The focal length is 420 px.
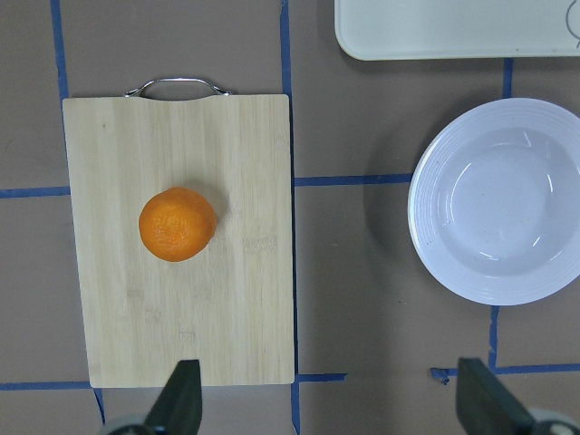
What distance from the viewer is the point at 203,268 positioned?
0.473 meters

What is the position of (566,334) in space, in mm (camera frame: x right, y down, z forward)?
(333, 140, 508)

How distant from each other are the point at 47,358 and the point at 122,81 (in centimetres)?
33.9

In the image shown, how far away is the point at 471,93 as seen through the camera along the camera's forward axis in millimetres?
459

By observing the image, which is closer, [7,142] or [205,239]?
[205,239]

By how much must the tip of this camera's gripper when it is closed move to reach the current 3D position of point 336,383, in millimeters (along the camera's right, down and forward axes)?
(42, 144, 353)

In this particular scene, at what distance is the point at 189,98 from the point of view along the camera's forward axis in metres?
0.452

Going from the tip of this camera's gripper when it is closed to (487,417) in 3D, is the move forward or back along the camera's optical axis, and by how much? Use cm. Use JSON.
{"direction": "back", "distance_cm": 3.7}

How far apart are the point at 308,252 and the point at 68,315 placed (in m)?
0.293

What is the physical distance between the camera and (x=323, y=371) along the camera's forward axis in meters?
0.511

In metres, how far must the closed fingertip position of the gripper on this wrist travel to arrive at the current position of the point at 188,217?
0.274

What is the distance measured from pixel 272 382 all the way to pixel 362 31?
0.407 metres

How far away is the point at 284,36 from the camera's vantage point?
1.464 feet

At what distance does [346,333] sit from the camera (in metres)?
0.503

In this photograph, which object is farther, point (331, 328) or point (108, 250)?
point (331, 328)

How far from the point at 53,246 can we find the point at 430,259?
0.423 m

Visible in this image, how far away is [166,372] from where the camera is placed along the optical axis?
1.616ft

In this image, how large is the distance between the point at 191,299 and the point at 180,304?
0.014 m

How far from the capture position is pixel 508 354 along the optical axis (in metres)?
0.511

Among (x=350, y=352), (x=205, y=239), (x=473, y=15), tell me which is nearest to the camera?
(x=205, y=239)

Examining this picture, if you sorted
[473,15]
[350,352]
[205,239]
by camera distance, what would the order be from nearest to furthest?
[205,239], [473,15], [350,352]

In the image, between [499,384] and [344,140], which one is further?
[344,140]

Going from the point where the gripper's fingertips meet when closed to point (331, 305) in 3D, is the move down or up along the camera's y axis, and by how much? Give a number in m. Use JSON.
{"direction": "down", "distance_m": 0.045}

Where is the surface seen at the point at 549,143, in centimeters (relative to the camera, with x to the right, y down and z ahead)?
(27.3, -8.0, 44.5)

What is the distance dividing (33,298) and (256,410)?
11.65 inches

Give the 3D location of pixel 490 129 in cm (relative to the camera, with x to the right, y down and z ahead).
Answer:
(20.7, -9.4, 43.8)

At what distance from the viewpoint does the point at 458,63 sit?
453 mm
